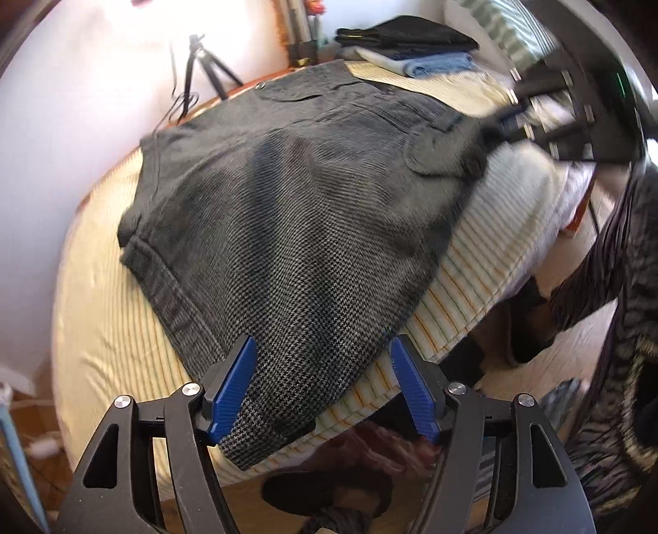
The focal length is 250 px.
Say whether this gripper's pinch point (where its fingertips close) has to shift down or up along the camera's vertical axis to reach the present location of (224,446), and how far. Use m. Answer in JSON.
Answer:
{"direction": "down", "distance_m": 0.057}

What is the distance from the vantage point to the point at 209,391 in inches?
2.84

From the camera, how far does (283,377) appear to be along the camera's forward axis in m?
0.123

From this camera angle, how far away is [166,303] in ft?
0.566

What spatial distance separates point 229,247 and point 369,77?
423 mm

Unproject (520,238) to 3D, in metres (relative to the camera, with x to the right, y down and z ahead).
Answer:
(0.162, -0.029, 0.162)

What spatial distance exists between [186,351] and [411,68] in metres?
0.531

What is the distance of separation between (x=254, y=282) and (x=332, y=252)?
0.180ft

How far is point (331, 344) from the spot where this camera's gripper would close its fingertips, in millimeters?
7

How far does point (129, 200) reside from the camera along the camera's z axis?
286 millimetres

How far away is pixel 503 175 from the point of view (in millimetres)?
200

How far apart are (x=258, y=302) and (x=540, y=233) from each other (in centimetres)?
23.5

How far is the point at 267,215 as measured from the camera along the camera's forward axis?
7.23 inches

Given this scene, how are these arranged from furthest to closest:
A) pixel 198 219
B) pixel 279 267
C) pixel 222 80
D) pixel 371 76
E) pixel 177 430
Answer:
1. pixel 222 80
2. pixel 371 76
3. pixel 198 219
4. pixel 279 267
5. pixel 177 430

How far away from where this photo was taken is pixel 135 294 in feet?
0.645

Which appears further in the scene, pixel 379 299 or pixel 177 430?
pixel 379 299

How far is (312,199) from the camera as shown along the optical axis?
192mm

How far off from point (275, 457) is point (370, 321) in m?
0.107

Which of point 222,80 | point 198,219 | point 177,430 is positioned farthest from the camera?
point 222,80

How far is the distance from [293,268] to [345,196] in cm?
6.8

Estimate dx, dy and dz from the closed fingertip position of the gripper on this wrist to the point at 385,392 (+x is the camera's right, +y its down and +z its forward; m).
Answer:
(0.036, 0.035, 0.003)

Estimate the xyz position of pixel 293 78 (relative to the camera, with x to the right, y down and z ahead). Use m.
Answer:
(-0.055, -0.337, 0.338)

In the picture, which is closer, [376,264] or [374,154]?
[376,264]

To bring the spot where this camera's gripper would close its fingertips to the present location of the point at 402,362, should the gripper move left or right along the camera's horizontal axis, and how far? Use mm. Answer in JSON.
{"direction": "right", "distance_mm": 32}

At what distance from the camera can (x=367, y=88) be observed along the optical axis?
29.0 centimetres

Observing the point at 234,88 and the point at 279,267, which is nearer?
the point at 279,267

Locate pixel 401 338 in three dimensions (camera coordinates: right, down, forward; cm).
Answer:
(3.4, 2.9, 10.6)
